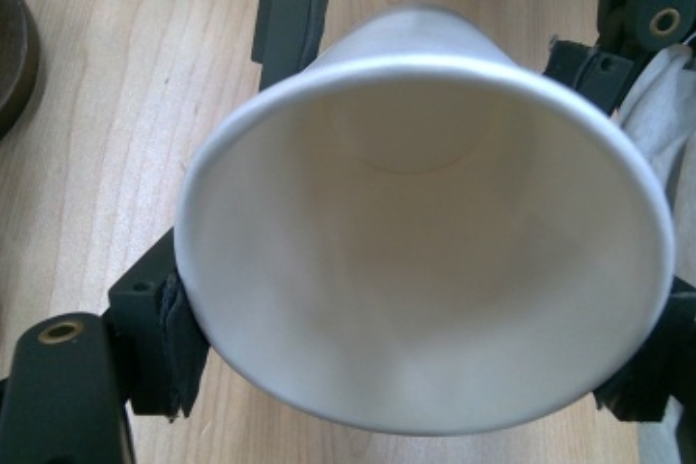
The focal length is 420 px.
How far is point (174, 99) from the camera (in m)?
0.174
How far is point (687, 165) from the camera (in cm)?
20.7
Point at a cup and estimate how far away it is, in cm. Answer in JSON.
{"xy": [399, 178], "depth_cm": 11.7}
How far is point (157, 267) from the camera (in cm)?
7.2
